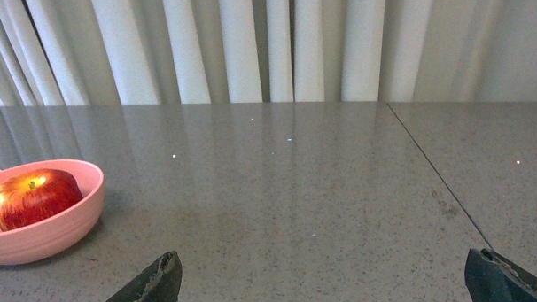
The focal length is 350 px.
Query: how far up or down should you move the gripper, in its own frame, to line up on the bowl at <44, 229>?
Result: 11.1 centimetres down.
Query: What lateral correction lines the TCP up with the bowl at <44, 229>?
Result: 20.6 centimetres left.
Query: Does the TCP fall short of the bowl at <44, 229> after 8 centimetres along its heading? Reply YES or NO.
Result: YES.
